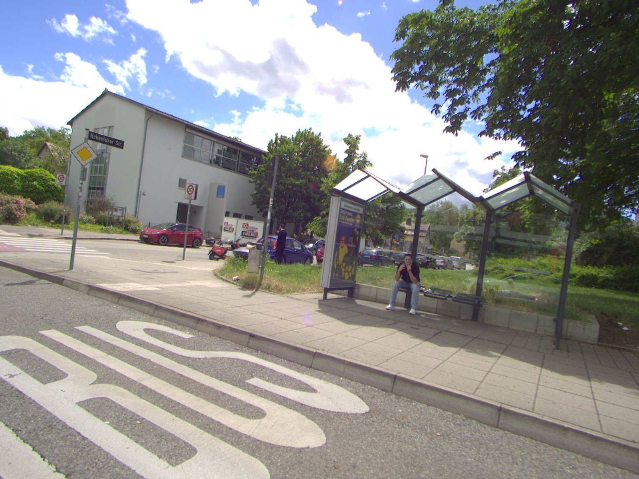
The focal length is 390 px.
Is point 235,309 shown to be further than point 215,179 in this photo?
No

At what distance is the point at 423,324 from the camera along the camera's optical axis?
7493mm

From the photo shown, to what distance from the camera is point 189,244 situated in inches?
1039

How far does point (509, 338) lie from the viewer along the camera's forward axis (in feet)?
23.6

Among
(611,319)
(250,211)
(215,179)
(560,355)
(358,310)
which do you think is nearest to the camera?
(560,355)

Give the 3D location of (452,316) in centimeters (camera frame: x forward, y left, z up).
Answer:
(890, -297, -167)

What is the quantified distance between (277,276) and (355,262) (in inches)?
91.7

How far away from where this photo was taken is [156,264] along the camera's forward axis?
42.4 ft

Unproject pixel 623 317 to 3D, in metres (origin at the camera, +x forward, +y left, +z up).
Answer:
(8.84, -6.62, -1.63)

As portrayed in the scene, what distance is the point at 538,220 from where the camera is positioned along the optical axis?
1148 cm

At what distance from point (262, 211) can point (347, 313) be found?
3857 cm

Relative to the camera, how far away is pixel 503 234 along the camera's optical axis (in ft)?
108

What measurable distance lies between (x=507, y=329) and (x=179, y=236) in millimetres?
21893

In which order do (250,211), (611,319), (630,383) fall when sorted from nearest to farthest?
1. (630,383)
2. (611,319)
3. (250,211)

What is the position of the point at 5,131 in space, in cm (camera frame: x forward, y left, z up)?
(5525, 4516, 1502)

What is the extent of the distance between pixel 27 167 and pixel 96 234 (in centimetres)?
2219

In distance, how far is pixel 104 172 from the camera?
39.7 meters

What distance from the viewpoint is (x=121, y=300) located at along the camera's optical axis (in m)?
6.64

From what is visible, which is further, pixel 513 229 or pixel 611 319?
pixel 513 229

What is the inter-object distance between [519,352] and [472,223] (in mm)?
29281

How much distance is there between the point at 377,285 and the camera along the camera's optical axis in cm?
1020

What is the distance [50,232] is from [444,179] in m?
22.2

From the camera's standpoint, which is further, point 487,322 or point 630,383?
point 487,322
